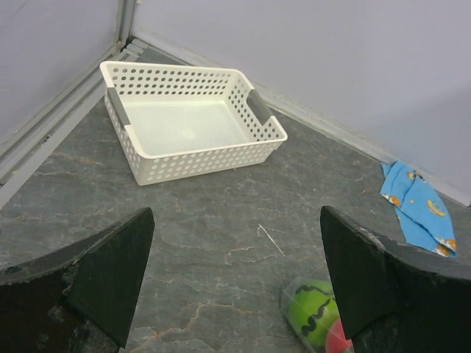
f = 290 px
### Looking at the image, how far left or right of the fingertips is the striped green fruit located at (315,320)? Measure in cm. No need to be exact.
10 to the right

### find the forward offset of the striped green fruit located at (315,320) from the fingertips along the gripper's pointing direction
Measure in cm. No need to be exact. Just the number.
1

